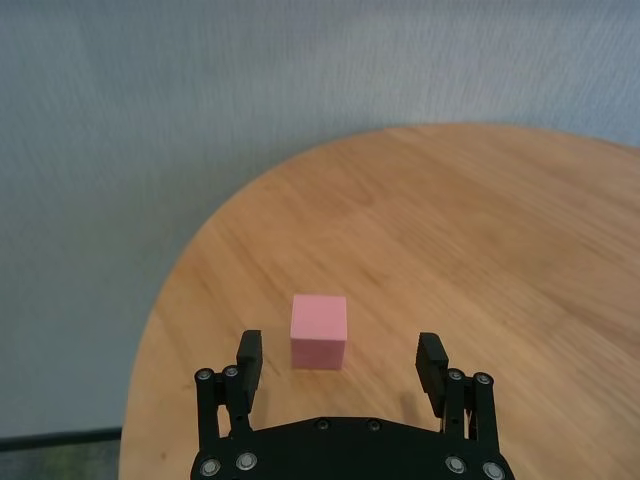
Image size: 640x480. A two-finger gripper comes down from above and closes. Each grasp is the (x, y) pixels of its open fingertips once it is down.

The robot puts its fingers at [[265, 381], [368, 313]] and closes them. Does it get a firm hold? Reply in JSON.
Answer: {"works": true}

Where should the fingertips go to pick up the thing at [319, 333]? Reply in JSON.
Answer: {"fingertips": [[274, 339], [362, 342]]}

